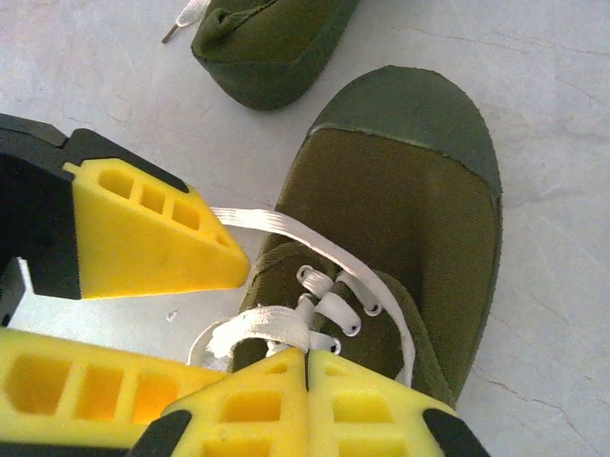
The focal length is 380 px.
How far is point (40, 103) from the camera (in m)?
0.31
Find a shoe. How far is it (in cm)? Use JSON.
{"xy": [395, 176], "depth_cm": 15.9}
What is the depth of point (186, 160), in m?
0.25
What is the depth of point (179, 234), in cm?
12.1
